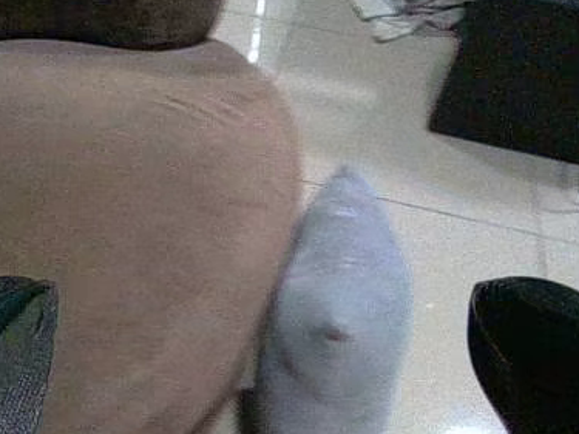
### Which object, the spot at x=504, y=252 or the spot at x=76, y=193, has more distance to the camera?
spot at x=504, y=252

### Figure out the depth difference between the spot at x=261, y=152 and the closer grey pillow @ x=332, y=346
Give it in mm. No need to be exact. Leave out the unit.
138

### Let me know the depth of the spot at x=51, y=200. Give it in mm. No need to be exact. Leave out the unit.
542

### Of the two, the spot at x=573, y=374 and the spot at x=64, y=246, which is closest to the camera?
spot at x=573, y=374

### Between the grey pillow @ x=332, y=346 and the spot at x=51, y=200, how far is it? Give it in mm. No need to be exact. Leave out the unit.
278

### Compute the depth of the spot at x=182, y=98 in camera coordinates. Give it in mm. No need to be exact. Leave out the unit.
694

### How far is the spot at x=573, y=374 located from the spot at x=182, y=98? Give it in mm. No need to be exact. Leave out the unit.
651

